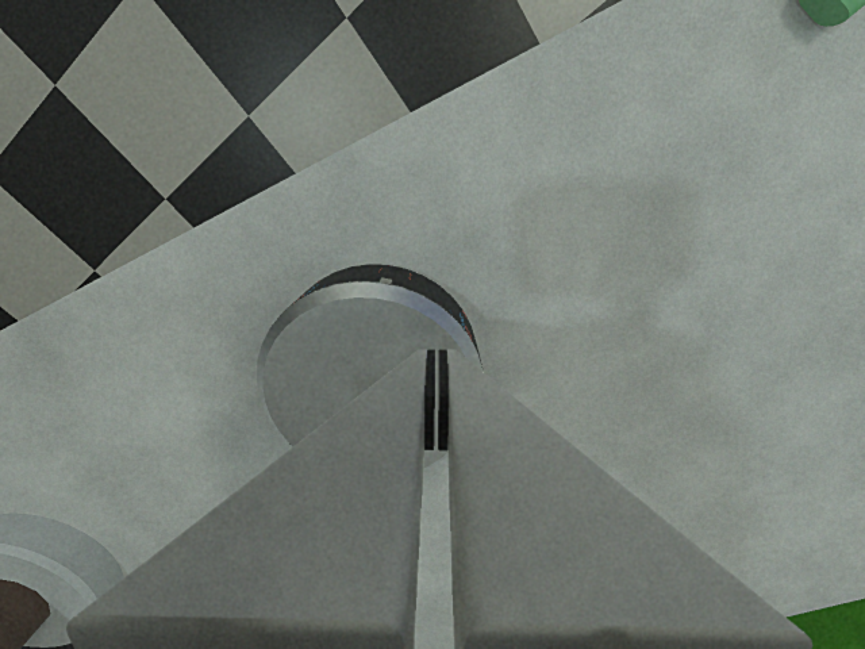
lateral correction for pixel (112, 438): Left
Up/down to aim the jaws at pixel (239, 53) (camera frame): Up
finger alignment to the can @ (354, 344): Left 0.028 m and up 0.001 m
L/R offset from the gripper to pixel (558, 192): Right 0.046 m
